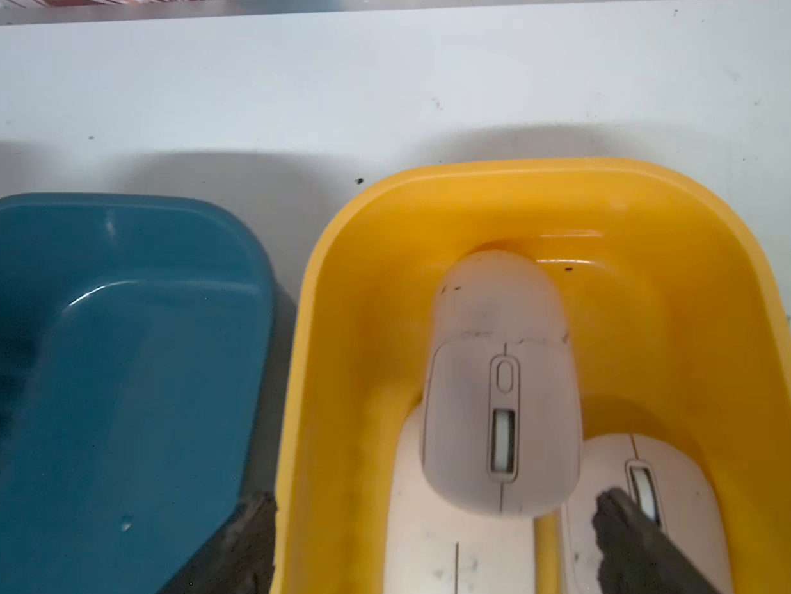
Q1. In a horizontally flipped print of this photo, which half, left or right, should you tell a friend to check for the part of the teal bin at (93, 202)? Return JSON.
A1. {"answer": "right"}

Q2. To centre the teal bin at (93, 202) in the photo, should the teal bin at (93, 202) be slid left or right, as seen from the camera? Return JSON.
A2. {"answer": "right"}

